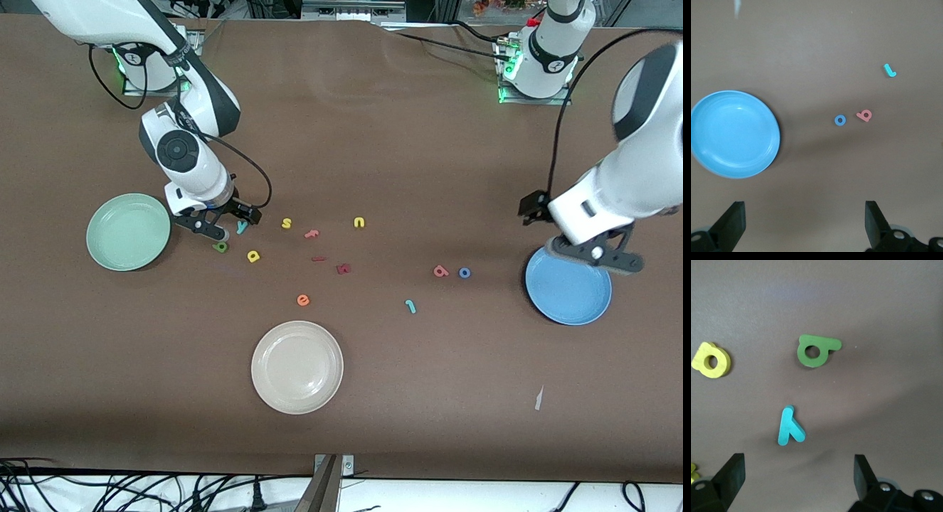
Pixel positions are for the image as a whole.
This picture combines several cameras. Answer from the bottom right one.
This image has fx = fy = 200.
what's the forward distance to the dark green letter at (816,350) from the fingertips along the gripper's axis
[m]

0.008m

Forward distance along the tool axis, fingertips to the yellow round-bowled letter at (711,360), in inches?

0.4in

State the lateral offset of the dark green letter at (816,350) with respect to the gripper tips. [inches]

right by 0.5in

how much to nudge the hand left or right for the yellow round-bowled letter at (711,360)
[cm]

left by 7.3cm

